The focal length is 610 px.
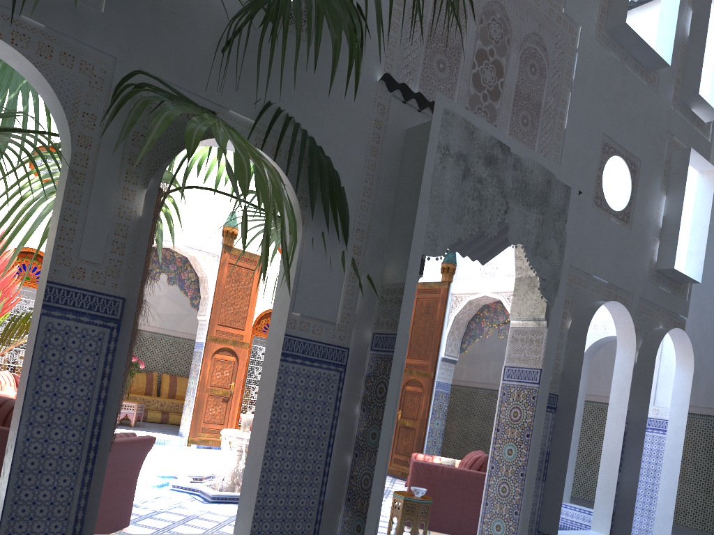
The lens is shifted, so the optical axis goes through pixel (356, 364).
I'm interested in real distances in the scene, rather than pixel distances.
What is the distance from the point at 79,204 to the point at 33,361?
61 cm

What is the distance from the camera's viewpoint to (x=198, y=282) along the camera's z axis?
25.3 ft

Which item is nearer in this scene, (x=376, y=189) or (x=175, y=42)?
(x=175, y=42)

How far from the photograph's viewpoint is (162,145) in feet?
8.05

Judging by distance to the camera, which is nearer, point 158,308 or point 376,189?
point 376,189

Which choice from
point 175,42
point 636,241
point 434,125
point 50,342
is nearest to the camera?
point 50,342

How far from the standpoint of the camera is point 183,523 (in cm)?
379

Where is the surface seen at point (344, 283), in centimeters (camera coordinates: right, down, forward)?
(-6, -40, 304)

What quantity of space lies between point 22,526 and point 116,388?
59cm

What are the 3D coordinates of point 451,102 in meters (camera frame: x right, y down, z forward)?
(0.47, -1.29, 3.01)

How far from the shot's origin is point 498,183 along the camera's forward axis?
3256mm

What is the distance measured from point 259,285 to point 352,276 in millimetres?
5030

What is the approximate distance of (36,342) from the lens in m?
2.22

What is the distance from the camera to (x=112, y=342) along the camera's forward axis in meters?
2.38

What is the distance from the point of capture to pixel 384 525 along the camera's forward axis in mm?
4765

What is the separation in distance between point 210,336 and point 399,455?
2.76 meters

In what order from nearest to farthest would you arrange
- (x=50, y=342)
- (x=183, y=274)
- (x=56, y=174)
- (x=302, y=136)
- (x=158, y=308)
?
(x=50, y=342) < (x=302, y=136) < (x=56, y=174) < (x=183, y=274) < (x=158, y=308)

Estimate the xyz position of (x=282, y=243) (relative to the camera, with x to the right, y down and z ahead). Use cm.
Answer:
(-27, -44, 224)

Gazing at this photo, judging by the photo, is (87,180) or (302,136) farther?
(302,136)

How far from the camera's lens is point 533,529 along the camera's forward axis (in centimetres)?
410

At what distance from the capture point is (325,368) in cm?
300

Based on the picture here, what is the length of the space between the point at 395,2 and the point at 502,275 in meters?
4.16

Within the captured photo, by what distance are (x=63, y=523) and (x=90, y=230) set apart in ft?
3.65
